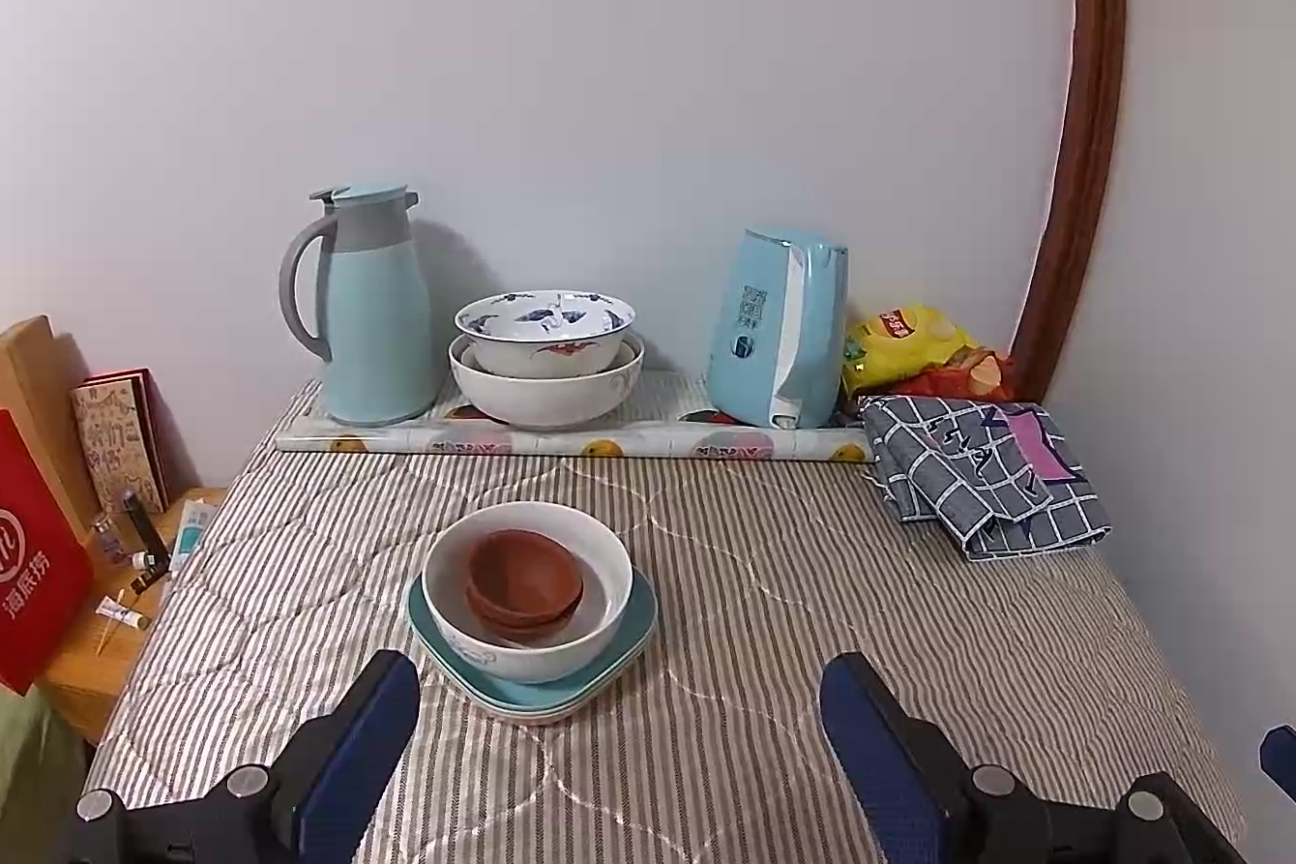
Q1. Who's farther from the camera here, the brown bowl at 524,580 or the painted bowl at 568,323?
A1. The painted bowl.

Q2. width of the larger white bowl at 583,638?
A2. Around 12.1 cm.

Q3. What's the distance from my viewpoint to the blue kettle at 374,301?
A3. Around 51.1 cm.

